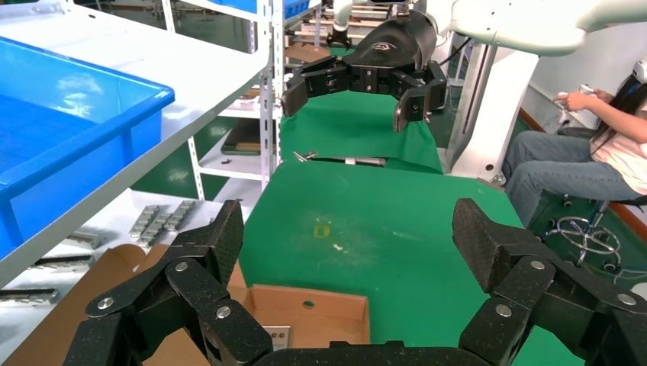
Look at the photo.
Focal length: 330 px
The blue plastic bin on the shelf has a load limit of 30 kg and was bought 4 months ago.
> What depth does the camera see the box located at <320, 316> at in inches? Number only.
20.4
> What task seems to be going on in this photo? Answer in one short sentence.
A robot seems to be moving metal parts between a shelf and a cardboard box.
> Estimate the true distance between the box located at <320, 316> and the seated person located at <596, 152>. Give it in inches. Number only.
66.7
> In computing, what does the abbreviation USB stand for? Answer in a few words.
Universal Serial Bus
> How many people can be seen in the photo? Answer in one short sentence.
There is one person in view.
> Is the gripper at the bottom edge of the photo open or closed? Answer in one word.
Open
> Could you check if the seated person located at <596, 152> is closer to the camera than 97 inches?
yes
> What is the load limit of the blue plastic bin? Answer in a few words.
30 kg
